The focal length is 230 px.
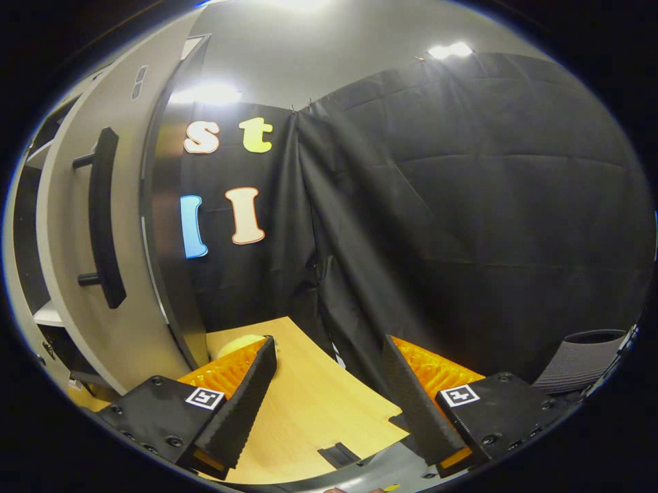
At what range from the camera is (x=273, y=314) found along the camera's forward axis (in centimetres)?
113.2

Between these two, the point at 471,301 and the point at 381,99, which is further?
the point at 381,99

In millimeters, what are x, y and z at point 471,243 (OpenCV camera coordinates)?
(419, -13, 546)

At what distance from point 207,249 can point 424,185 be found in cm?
90.8

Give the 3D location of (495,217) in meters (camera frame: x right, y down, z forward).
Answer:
(0.470, -0.097, 0.483)

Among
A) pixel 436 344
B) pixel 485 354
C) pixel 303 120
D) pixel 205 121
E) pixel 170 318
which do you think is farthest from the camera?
pixel 303 120

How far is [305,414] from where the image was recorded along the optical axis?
1.217 feet

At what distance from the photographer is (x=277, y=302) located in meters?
1.133

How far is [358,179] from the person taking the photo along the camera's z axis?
85.0cm

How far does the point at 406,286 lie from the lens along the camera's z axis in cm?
73.2

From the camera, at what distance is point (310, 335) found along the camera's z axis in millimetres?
1086

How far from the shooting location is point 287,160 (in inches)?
44.99

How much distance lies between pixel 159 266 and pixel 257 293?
83.0cm

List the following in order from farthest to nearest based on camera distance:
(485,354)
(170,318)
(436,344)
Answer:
(436,344) → (485,354) → (170,318)

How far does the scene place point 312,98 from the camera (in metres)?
1.173

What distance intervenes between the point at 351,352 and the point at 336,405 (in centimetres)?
52.2

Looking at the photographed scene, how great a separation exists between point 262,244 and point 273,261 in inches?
4.69

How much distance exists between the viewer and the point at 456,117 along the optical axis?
506 mm

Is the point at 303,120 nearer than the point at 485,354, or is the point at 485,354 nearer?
the point at 485,354

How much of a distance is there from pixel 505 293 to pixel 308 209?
0.980 meters

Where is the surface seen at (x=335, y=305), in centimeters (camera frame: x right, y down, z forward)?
(3.1, 32.1, 100.5)

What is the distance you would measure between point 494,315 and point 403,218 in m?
0.479

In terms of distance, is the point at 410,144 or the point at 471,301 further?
the point at 410,144
